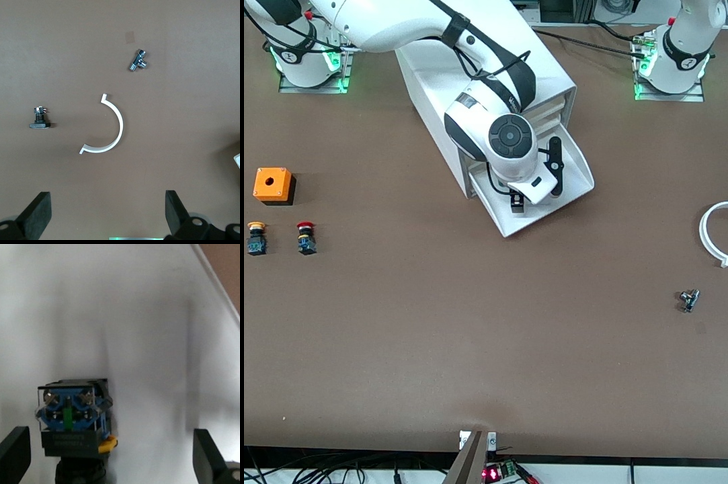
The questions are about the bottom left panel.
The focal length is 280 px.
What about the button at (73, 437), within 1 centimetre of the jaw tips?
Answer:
No
